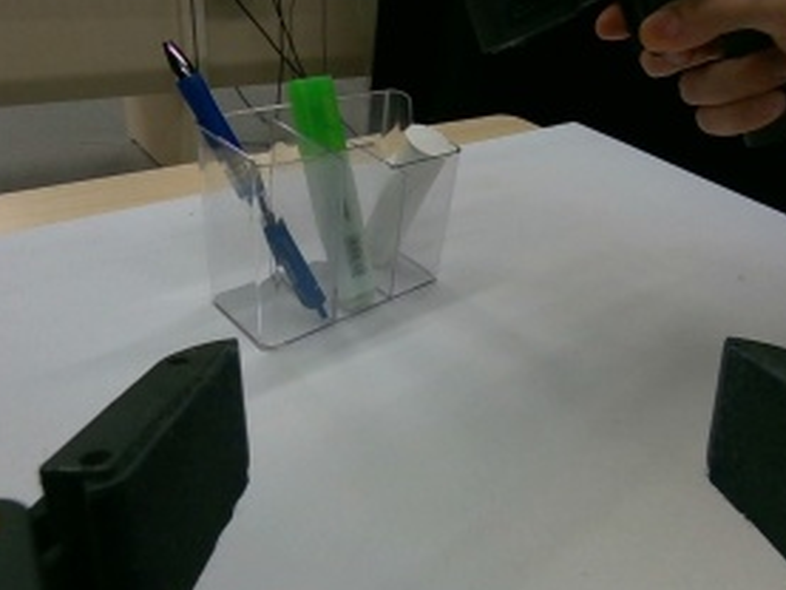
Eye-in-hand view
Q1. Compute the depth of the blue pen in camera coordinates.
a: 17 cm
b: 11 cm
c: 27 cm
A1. c: 27 cm

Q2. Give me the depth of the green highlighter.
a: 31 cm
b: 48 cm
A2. a: 31 cm

